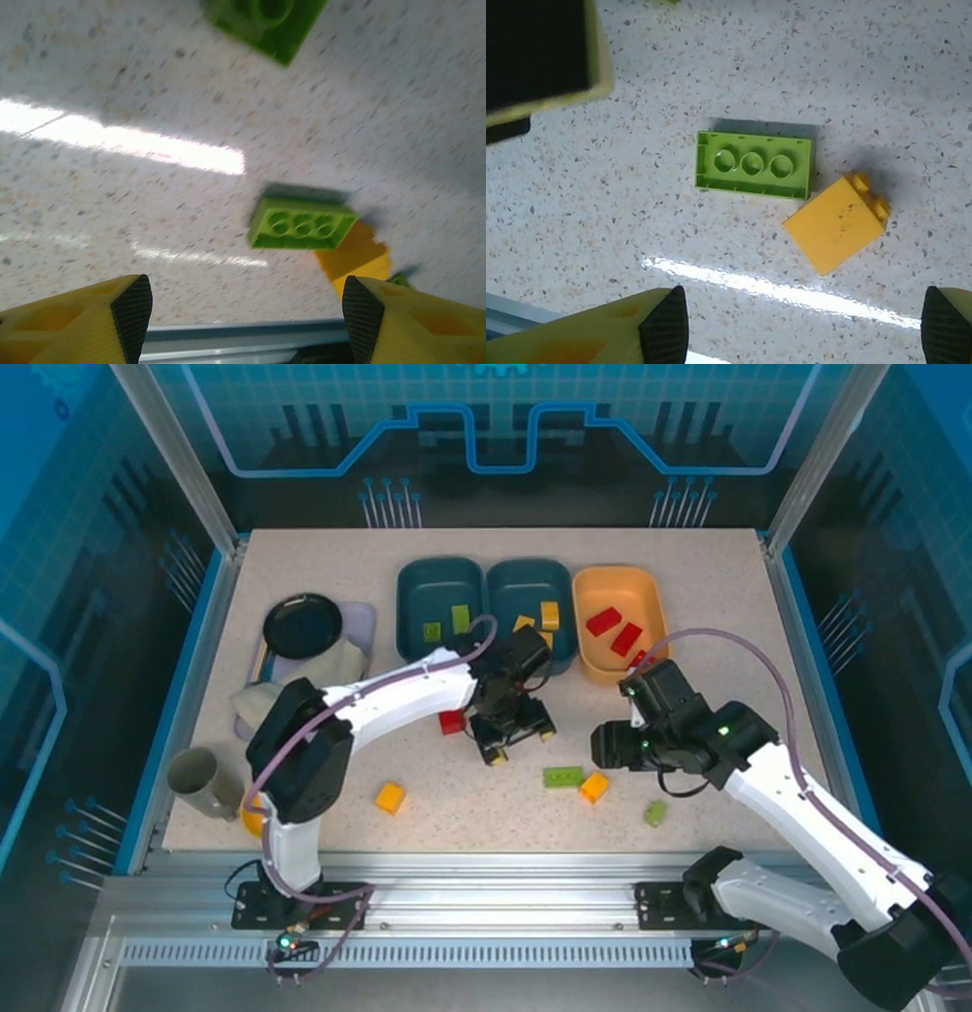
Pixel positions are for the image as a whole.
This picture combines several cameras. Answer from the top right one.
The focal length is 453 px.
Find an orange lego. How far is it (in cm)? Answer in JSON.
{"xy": [835, 225], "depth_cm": 20.9}
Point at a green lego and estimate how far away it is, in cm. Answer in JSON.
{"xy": [753, 164], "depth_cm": 24.3}
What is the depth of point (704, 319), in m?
0.26
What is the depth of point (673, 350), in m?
0.08
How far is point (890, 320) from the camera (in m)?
0.24
